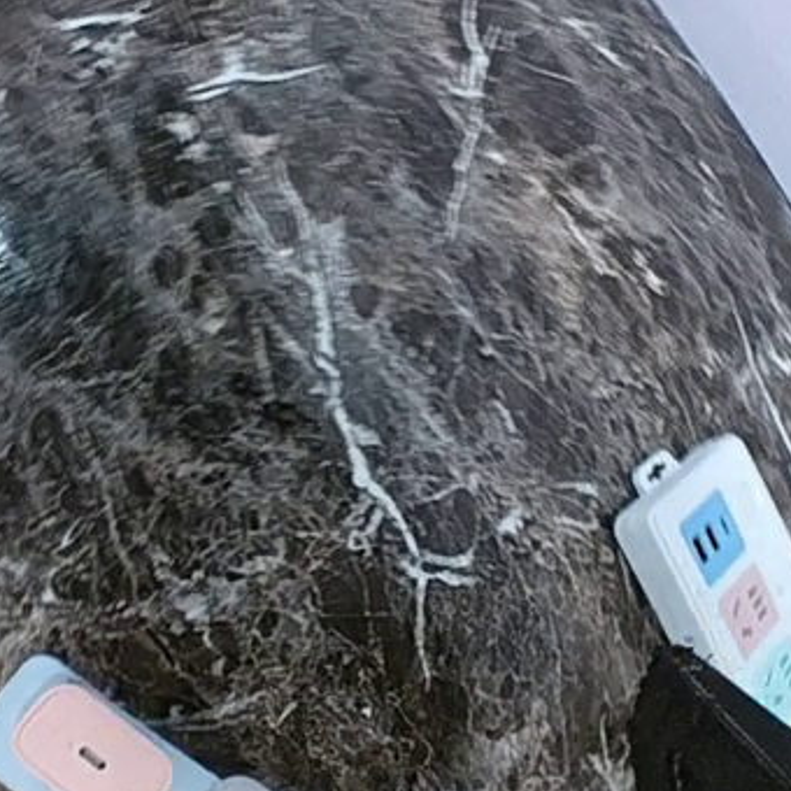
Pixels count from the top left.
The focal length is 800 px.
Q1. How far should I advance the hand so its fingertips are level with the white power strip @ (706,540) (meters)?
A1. Around 0.174 meters

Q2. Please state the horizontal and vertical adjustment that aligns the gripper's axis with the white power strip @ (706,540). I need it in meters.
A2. Right: 0.179 meters; down: 0.144 meters

